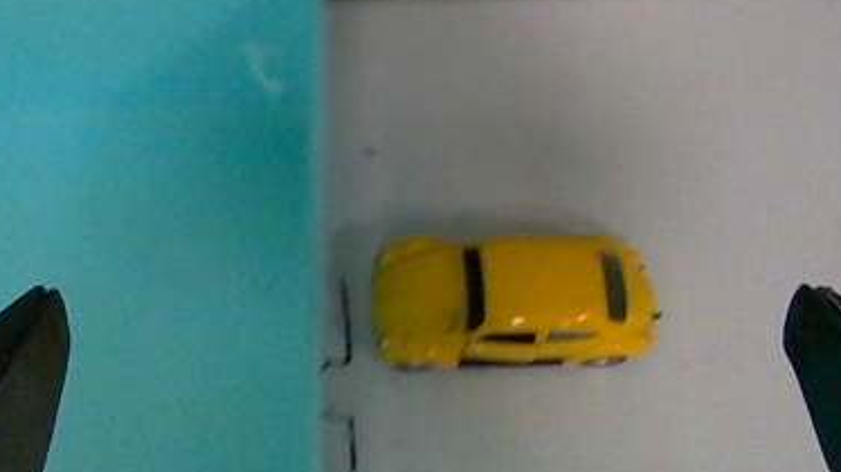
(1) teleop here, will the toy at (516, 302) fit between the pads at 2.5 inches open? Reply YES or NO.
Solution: YES
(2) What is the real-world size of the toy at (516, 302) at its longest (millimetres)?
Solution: Roughly 102 millimetres.
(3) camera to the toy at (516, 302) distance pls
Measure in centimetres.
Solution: About 30.9 centimetres from the camera.
